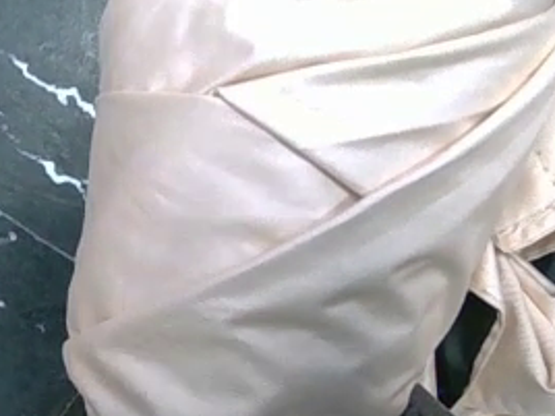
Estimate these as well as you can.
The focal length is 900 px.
Please report the distance between the lens and pixel <27, 1>. (in centimetres) 15.0
Please determine whether pixel <309, 340> is closer to the camera than pixel <491, 404>. Answer yes or no. yes
So how far away from us is pixel <365, 392> in this picture? (in centimetres) 10.9
How long would a straight line from pixel <309, 340> to pixel <365, 392> be? (in centimetres) 1.1
Say the depth of pixel <245, 85>. (in centimetres) 9.9
Of pixel <1, 251> and pixel <369, 135>, is the latter farther from the camera? Answer yes or no. no
What distance is there between pixel <27, 1> and pixel <491, 404>? (in centimetres) 10.2
For the log: distance between pixel <369, 135> and pixel <1, 251>? (in centimetres) 8.2
